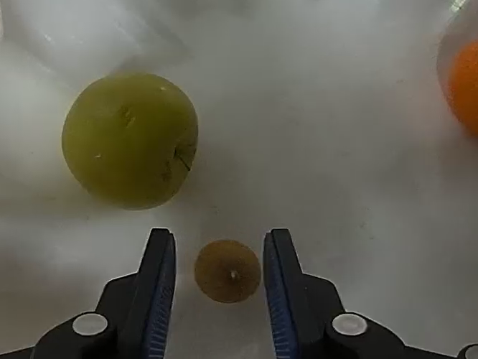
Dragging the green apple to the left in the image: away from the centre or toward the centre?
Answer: Away from the centre
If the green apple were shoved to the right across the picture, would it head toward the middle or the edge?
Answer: The middle
